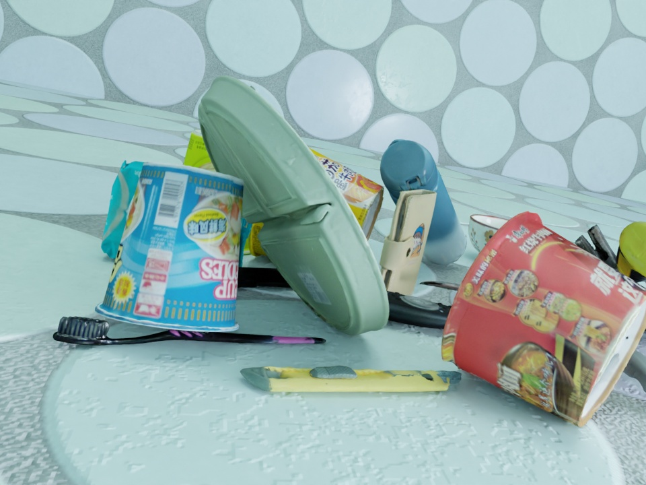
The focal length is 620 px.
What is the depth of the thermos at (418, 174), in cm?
74.9
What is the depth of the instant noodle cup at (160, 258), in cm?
44.4
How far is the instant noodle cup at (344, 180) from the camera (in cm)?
67.9
